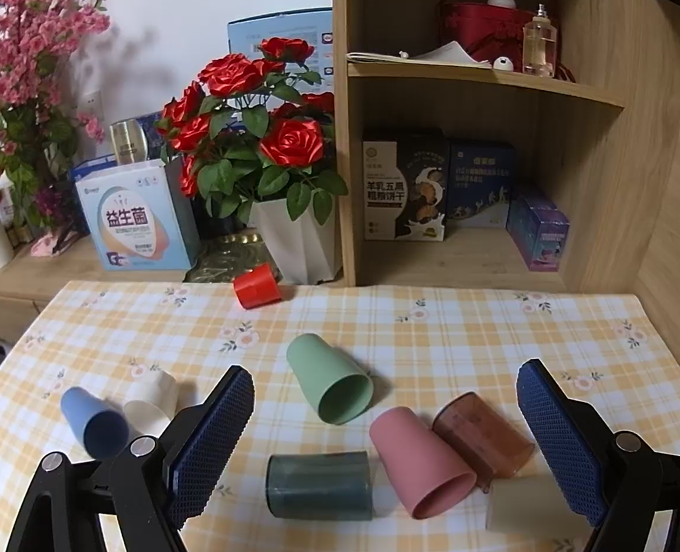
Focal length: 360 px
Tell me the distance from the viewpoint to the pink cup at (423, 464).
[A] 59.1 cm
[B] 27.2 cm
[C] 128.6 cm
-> B
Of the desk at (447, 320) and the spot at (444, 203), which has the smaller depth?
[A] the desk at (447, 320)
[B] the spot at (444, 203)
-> A
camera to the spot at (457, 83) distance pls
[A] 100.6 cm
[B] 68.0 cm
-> B
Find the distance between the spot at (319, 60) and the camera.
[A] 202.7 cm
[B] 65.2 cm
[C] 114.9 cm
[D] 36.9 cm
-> B
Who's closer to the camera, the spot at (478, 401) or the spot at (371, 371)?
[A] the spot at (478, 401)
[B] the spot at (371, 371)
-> A
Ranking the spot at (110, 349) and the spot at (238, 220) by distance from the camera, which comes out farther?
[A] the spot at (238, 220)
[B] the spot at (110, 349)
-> A
